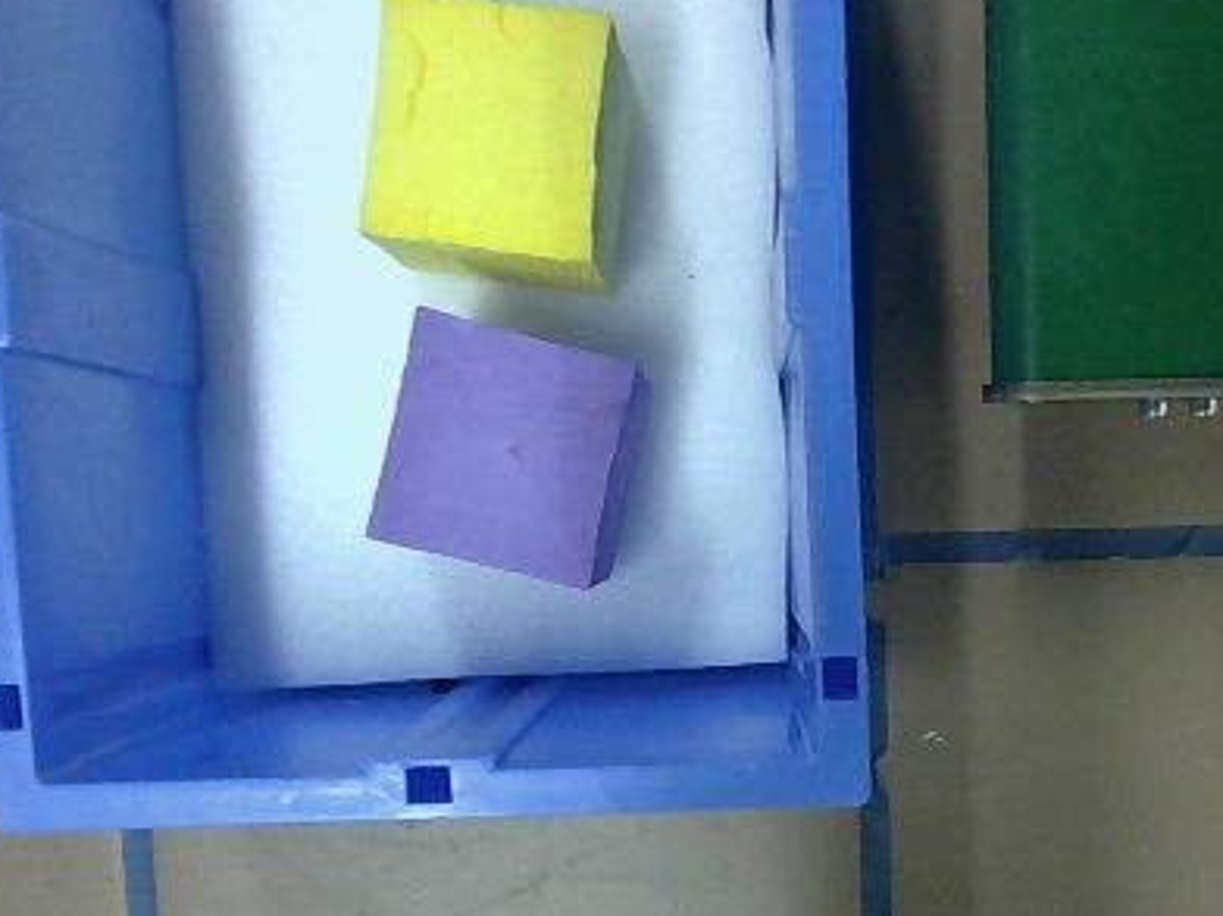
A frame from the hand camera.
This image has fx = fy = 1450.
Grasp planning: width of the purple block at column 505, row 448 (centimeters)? Approximately 5.9 centimeters.
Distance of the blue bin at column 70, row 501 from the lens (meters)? It's roughly 0.352 meters from the lens.
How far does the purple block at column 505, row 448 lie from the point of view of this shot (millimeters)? I'd say 370 millimeters.
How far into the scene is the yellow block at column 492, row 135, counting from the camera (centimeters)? Estimated at 36.3 centimeters.
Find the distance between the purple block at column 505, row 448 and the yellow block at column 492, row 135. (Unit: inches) I get 3.1 inches.
